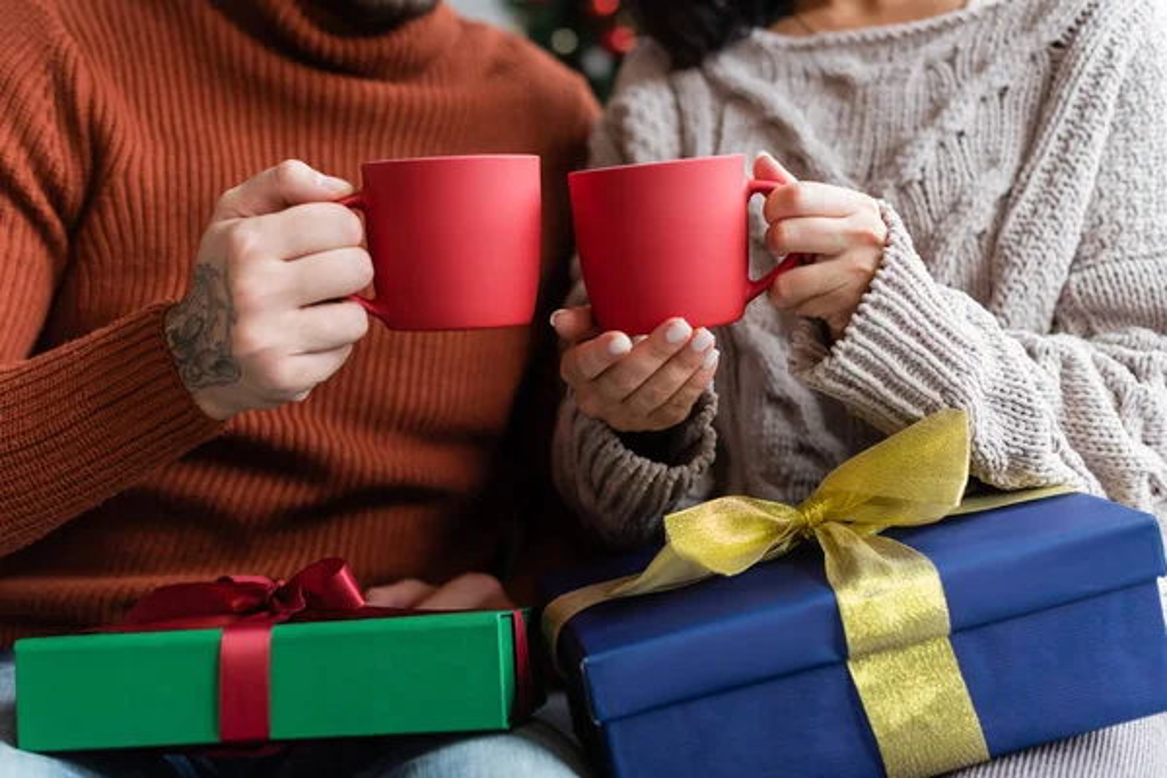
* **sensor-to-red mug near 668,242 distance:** 90.8 centimetres
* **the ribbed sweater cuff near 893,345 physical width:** 9.6 centimetres
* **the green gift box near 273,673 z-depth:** 89.2 centimetres
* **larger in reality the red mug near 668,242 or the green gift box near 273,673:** the green gift box
